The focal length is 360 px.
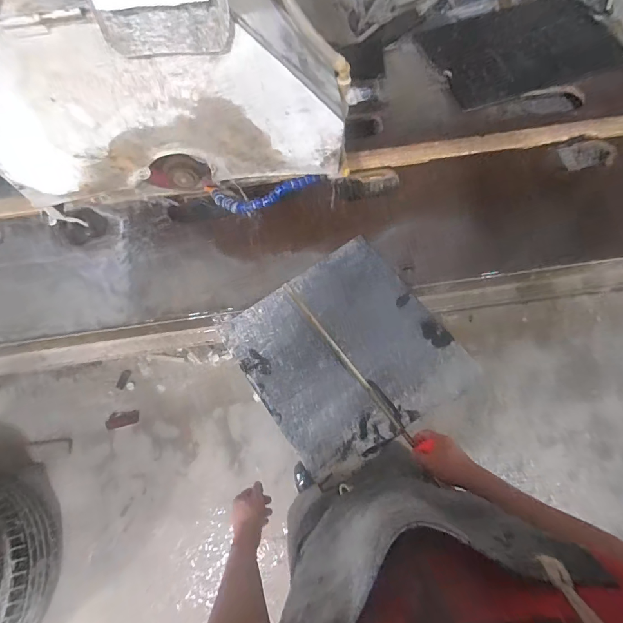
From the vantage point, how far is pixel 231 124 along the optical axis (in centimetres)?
62.3

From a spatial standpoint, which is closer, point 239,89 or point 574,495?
point 239,89

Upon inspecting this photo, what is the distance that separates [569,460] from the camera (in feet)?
4.73

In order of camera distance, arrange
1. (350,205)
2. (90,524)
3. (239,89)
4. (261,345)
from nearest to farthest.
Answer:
(239,89) < (261,345) < (350,205) < (90,524)

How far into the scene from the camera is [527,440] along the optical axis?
1.46 m

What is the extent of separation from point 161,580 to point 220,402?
0.65 metres

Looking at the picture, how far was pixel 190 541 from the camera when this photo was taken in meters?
1.35

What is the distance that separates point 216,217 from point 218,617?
2.549 ft

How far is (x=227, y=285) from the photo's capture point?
86.0 cm

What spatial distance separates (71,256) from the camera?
85.3 centimetres

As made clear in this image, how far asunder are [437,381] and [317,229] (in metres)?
0.45

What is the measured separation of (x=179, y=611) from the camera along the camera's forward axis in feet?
4.04

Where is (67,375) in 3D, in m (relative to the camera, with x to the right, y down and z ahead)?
(-1.054, 0.272, 1.469)

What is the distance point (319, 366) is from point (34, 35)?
70.2 centimetres

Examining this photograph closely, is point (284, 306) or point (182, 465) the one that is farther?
point (182, 465)

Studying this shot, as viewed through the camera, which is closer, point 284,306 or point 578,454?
point 284,306

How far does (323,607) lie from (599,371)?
1719 millimetres

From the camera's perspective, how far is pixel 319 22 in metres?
0.99

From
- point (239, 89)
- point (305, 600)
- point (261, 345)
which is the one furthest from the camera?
point (261, 345)

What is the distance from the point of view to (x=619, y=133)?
103.0 centimetres

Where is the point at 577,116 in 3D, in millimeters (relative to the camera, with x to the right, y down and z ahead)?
(810, -601, 1134)

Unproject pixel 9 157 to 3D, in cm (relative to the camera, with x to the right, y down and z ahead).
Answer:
(-53.7, -27.4, 58.4)

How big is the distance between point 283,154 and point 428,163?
0.47 meters
